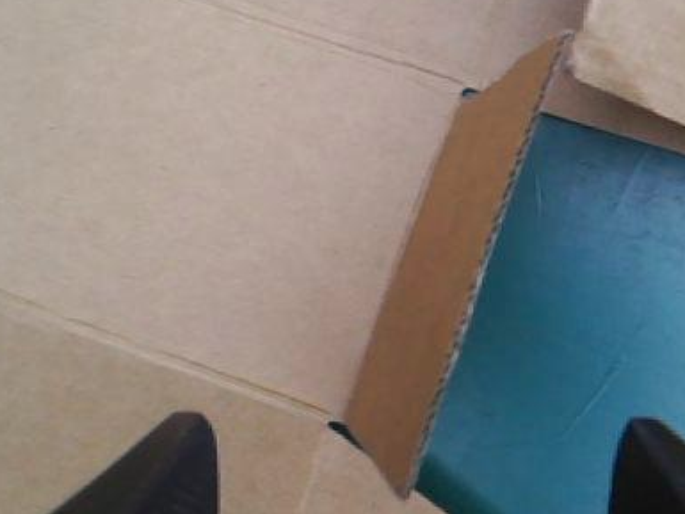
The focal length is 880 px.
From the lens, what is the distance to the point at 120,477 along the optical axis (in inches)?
3.94

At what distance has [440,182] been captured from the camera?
9.16 inches

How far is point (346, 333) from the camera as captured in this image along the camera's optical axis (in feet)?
0.836

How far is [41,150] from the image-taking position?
27.3 centimetres

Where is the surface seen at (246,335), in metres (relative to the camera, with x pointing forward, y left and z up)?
(0.261, 0.028, -0.023)

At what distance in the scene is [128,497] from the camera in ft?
0.312

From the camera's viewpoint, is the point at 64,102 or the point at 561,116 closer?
the point at 561,116

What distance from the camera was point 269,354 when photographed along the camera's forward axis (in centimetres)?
25.9

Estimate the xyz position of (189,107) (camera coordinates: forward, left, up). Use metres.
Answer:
(0.264, 0.045, 0.044)

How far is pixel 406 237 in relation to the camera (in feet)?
0.820

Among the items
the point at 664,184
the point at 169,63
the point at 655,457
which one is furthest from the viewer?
the point at 169,63

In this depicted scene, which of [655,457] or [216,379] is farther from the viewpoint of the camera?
[216,379]

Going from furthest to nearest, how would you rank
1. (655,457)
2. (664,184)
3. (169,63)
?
(169,63)
(664,184)
(655,457)

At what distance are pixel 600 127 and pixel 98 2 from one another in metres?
0.153

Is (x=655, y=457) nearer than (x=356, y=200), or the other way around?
(x=655, y=457)

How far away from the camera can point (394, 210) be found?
252 mm

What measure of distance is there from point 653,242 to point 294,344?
10.6 cm

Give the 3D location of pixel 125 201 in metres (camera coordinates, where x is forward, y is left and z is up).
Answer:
(0.268, 0.064, 0.017)

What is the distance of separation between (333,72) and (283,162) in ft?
0.099

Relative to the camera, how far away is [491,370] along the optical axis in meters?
0.248

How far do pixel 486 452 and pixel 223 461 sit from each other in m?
0.077

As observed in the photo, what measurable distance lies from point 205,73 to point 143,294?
68 mm

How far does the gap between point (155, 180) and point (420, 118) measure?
0.081 metres
